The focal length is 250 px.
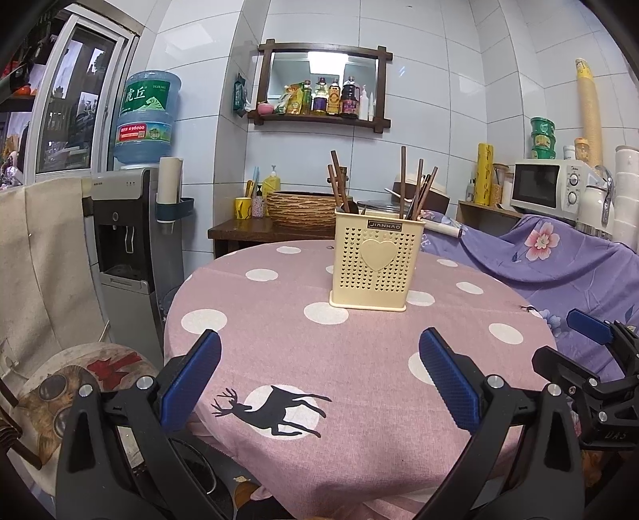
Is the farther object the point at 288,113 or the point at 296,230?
the point at 288,113

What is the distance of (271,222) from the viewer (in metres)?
1.128

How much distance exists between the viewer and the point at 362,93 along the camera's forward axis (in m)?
1.086

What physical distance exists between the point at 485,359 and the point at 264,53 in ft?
5.402

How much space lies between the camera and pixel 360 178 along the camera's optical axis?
51.25 inches

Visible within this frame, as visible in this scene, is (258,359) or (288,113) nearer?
(258,359)

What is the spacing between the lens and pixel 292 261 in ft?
2.029

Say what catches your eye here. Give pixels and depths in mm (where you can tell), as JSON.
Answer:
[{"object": "woven basket", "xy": [299, 210], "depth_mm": 930}, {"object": "microwave", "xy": [551, 190]}, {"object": "round pink polka-dot table", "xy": [359, 360], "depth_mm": 279}, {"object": "cream perforated utensil holder", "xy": [375, 264], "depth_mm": 376}, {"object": "water dispenser", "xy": [131, 248]}]

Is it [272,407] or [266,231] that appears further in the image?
[266,231]

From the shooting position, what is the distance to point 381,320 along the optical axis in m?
0.371

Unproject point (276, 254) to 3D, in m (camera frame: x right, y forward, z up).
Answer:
(-0.116, 0.668, 0.012)

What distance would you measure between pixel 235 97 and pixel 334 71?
0.622 meters

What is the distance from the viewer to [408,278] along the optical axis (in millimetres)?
382

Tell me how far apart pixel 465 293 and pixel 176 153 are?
3.823ft

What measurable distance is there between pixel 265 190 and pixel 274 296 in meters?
0.945

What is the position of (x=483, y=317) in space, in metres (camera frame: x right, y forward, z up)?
(0.308, 0.377, -0.110)

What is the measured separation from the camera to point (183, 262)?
102.2 cm

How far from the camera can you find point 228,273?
508mm
